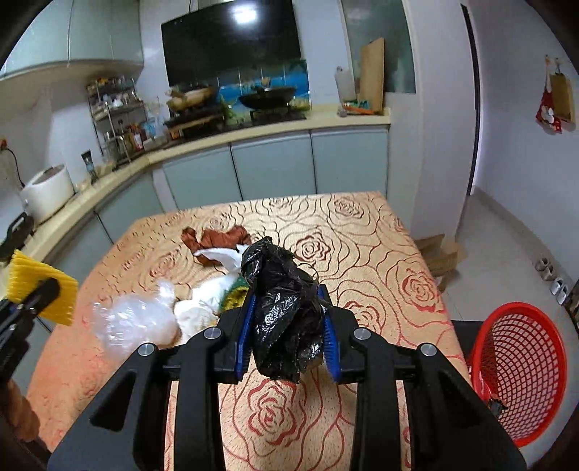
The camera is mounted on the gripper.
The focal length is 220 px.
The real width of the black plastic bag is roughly 30 mm.
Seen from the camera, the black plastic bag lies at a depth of 88 mm.
